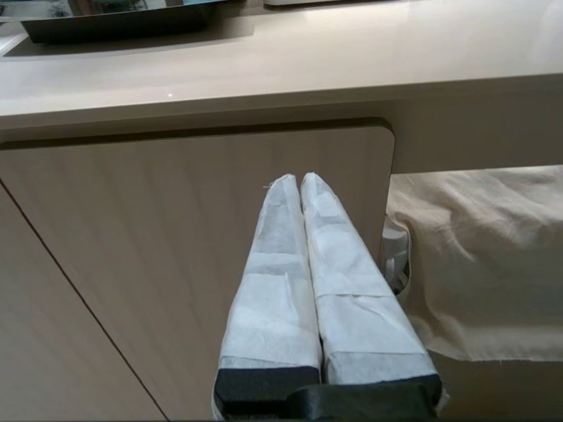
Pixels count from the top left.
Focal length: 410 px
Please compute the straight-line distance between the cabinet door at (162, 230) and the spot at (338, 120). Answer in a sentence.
The cabinet door at (162, 230) and the spot at (338, 120) sit about 235 mm from each other.

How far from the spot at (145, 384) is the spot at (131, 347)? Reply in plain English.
Straight-line distance, the spot at (131, 347) to the spot at (145, 384): 146 mm.

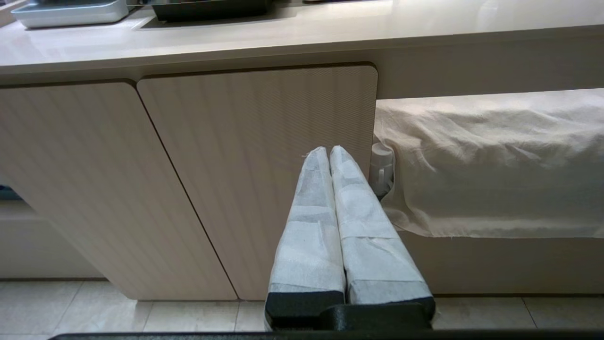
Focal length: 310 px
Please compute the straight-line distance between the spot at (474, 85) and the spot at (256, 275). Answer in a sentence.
The spot at (474, 85) and the spot at (256, 275) sit about 766 mm from each other.

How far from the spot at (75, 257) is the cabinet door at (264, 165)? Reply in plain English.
Straight-line distance, the cabinet door at (264, 165) to the spot at (75, 257): 983 mm.

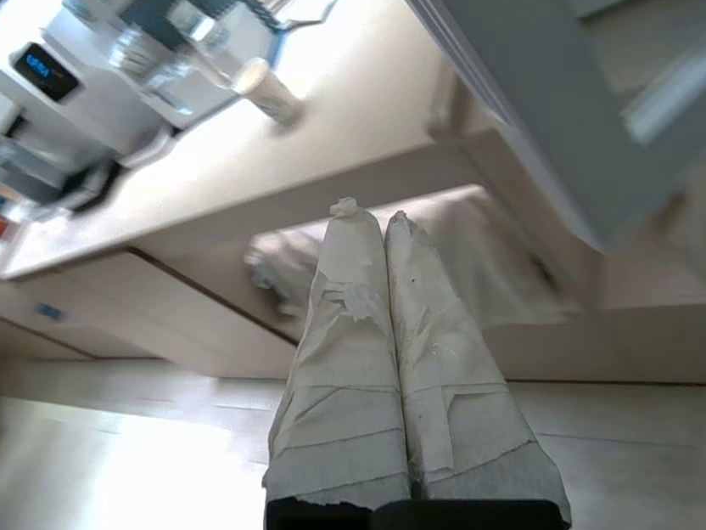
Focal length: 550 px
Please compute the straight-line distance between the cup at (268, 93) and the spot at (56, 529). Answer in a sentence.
The cup at (268, 93) and the spot at (56, 529) sit about 2470 mm from each other.

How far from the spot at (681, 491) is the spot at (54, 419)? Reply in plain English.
Straight-line distance, the spot at (54, 419) to the spot at (681, 491): 2932 mm.

